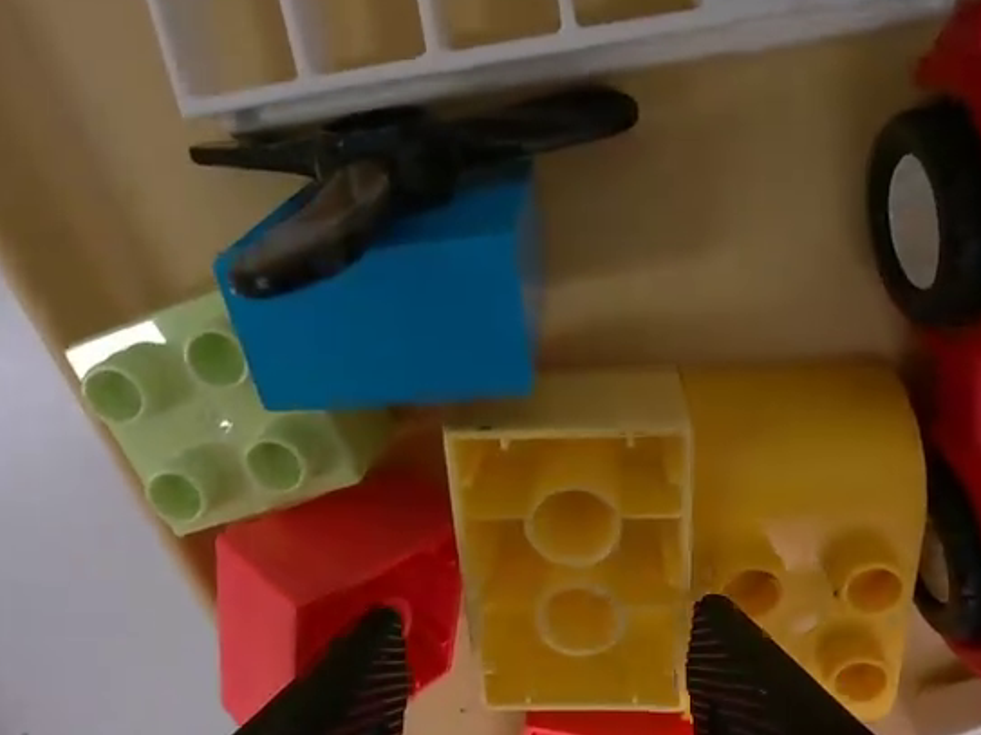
What's the left-right, up-down, front-back correction to get the jaws on the upturned yellow block seen at column 577, row 575, in inches? Answer in JSON. Use signs: + is left and down and forward. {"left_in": -0.2, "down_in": -0.1, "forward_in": 0.3}
